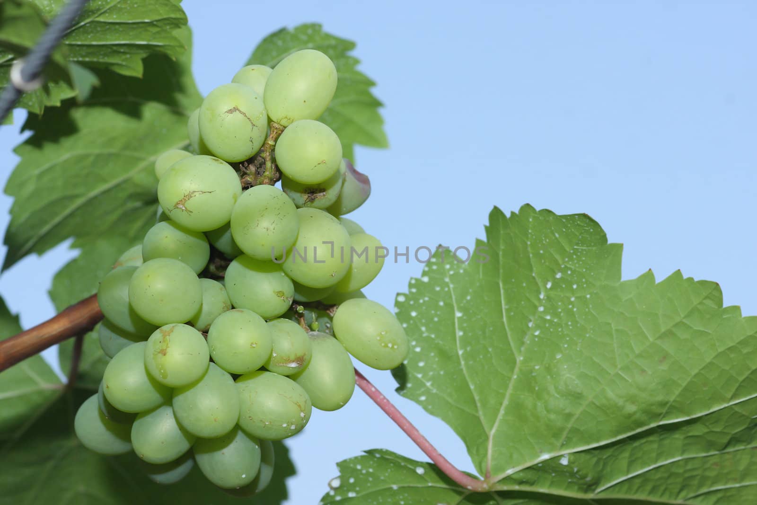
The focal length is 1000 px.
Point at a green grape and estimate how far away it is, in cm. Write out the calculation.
Location: (199, 192)
Edges: (157, 196), (241, 189)
Span in the image = sqrt((241 - 157)^2 + (196 - 189)^2) = 84 px
True span ≈ 2.1 cm
Depth = focal length * true span / span in the image = 1000 * 2.1 / 84 = 25.0 cm
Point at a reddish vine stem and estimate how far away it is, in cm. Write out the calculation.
Location: (417, 436)
Edges: (355, 376), (484, 491)
Span in the image = sqrt((484 - 355)^2 + (491 - 376)^2) = 173 px
True span ≈ 5.1 cm
Depth = focal length * true span / span in the image = 1000 * 5.1 / 173 = 29.5 cm
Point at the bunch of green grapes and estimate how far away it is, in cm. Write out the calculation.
Location: (242, 288)
Edges: (178, 479), (317, 52)
Span in the image = sqrt((317 - 178)^2 + (479 - 52)^2) = 449 px
True span ≈ 11.8 cm
Depth = focal length * true span / span in the image = 1000 * 11.8 / 449 = 26.3 cm
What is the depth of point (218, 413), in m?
0.248
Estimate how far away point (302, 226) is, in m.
0.264
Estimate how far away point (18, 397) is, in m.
0.380
